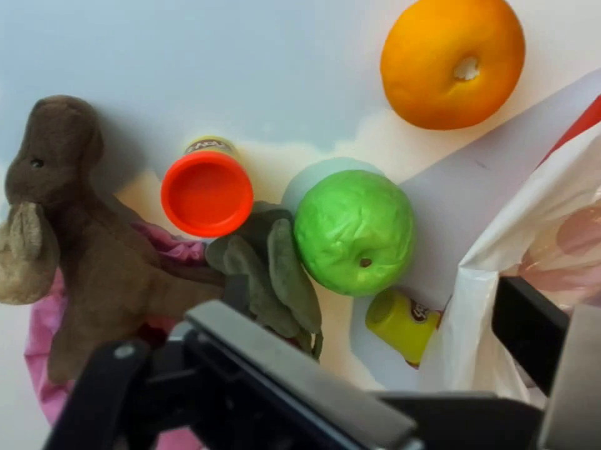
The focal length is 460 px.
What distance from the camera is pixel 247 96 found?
0.940 feet

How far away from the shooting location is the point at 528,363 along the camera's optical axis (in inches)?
5.62

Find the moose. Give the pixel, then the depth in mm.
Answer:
[116,275], 266 mm

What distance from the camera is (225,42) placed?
27.0 centimetres

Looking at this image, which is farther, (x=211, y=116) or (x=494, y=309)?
(x=211, y=116)

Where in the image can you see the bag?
(469,325)

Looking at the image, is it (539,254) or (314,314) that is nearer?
(314,314)

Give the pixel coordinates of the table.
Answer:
[184, 75]

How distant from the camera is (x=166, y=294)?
27.8cm

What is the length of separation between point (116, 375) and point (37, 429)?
40.1 centimetres

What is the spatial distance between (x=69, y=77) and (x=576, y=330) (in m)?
0.280

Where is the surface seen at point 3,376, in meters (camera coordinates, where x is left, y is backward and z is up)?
(0.244, -0.370, -0.125)

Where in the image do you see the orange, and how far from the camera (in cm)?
[435, 55], 23.0 cm

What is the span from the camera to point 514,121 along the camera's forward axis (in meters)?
0.317

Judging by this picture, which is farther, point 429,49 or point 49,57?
point 49,57

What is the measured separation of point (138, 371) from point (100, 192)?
238mm

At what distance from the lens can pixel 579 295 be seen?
0.400m

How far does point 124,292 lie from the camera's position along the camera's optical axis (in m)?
0.268

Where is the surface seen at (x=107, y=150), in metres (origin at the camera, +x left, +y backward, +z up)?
(0.124, -0.292, 0.048)

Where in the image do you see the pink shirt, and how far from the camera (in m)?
[37,353], 0.340 m

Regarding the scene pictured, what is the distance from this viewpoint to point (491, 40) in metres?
0.226

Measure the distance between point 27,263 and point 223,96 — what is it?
14.7 cm
